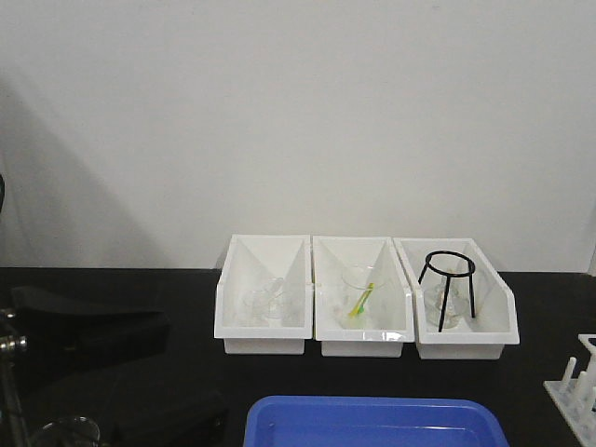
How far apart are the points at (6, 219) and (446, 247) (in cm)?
89.7
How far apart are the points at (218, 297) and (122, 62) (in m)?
0.47
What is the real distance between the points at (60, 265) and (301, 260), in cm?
53.4
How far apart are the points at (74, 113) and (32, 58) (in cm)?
11.2
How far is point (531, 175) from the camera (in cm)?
90.9
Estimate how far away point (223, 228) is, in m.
0.96
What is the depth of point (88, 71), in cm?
83.9
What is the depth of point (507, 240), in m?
0.97
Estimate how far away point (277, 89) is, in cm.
84.7
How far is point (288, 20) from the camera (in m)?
0.80
